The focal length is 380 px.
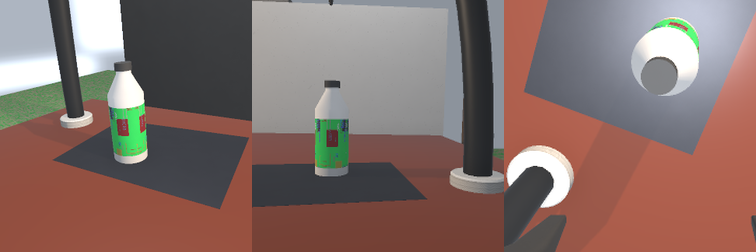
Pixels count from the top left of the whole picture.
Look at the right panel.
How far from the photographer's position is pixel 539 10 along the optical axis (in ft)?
1.585

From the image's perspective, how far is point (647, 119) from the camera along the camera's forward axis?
0.511 metres

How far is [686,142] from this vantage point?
51.3 centimetres

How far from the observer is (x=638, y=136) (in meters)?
0.523

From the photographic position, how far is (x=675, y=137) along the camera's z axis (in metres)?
0.513

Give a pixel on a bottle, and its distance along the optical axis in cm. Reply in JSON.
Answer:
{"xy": [671, 50], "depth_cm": 32.4}

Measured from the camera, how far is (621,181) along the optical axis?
0.553 m
